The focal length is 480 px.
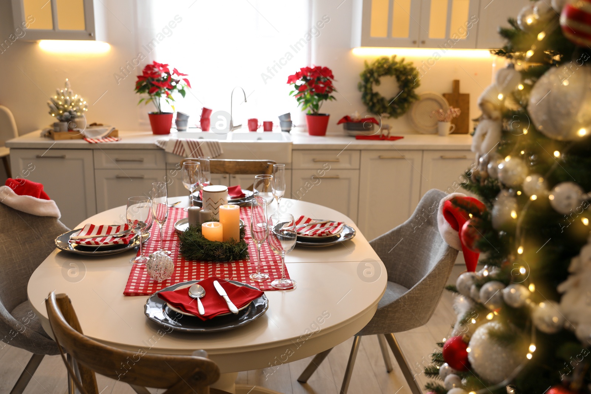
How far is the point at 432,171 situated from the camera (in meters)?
3.29

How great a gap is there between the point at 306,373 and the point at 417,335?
2.43 feet

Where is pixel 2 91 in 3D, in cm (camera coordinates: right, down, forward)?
(-217, -78, 354)

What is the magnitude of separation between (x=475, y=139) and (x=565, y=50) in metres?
0.17

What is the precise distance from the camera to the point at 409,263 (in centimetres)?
198

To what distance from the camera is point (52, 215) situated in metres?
1.84

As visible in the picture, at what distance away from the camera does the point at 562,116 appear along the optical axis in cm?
57

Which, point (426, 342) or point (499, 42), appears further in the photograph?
point (499, 42)

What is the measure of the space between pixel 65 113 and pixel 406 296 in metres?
2.69

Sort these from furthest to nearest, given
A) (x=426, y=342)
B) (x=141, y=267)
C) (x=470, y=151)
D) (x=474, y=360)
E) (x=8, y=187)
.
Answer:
(x=470, y=151), (x=426, y=342), (x=8, y=187), (x=141, y=267), (x=474, y=360)

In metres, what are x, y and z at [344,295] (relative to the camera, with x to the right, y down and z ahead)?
(0.13, 0.26, 1.26)

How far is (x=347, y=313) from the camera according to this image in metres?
1.15

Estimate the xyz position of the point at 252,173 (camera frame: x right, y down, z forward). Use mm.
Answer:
(-223, -120, 2455)

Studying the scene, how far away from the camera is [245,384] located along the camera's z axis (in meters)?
2.03

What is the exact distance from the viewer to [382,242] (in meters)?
2.07

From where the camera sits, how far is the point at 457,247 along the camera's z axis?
141cm

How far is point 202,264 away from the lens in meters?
1.45

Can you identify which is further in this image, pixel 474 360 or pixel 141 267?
pixel 141 267

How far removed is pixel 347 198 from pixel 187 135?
4.13ft

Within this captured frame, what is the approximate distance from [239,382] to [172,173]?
1543 millimetres

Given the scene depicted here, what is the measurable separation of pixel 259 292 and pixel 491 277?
0.62 m

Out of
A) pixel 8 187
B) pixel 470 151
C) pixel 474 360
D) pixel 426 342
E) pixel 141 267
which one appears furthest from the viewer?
pixel 470 151

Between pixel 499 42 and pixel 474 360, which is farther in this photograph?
pixel 499 42
